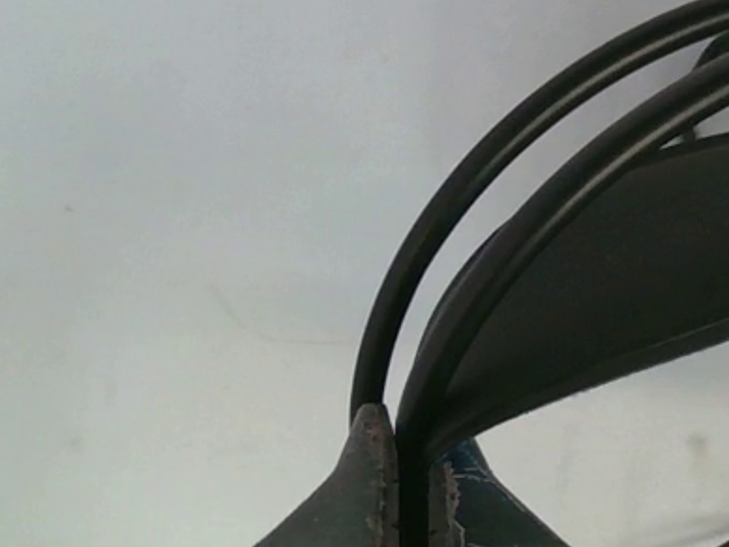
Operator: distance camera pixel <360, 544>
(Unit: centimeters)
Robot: 8.4 centimeters from the camera.
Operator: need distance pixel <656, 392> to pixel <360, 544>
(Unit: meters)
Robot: It's about 0.381 meters.
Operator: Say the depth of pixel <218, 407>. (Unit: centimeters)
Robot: The camera is 42.7 centimeters from pixel <218, 407>.
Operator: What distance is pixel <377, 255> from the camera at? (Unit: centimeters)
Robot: Depth: 45.4 centimeters.
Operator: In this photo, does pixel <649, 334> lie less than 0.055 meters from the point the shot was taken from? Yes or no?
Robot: No
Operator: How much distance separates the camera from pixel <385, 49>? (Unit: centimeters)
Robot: I'd say 49.4 centimeters.
